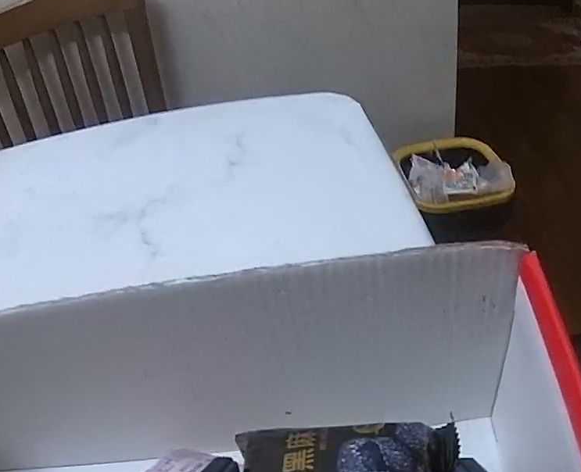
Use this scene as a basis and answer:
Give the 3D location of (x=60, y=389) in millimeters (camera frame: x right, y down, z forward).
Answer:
(-98, 61, 225)

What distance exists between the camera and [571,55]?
2.216 metres

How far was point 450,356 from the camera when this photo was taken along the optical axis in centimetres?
22.0

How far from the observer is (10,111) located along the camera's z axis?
1099mm

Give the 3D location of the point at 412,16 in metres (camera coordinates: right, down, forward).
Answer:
(0.238, -0.459, 1.125)

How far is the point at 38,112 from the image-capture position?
112.6 centimetres

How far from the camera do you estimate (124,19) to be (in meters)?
1.018

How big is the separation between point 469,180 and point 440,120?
18.6 centimetres

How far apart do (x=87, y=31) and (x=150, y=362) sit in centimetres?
101.7

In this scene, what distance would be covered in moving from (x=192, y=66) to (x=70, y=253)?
33.40 inches

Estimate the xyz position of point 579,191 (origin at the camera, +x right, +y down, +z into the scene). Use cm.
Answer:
(83.9, -15.4, 156.4)

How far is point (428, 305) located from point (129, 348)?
112mm

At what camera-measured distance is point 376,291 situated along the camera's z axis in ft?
0.650

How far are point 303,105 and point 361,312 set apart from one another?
1.093 ft

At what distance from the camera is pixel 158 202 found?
428 mm

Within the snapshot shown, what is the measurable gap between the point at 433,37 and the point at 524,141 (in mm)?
786

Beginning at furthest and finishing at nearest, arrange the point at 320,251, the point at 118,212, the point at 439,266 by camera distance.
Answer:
the point at 118,212 > the point at 320,251 > the point at 439,266

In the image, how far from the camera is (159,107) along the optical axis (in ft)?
3.733

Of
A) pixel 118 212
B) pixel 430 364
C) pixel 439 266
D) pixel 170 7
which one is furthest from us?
pixel 170 7

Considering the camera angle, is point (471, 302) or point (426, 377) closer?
point (471, 302)

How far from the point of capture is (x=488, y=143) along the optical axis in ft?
5.865

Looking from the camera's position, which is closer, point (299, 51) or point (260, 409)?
point (260, 409)

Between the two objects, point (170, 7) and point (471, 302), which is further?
point (170, 7)
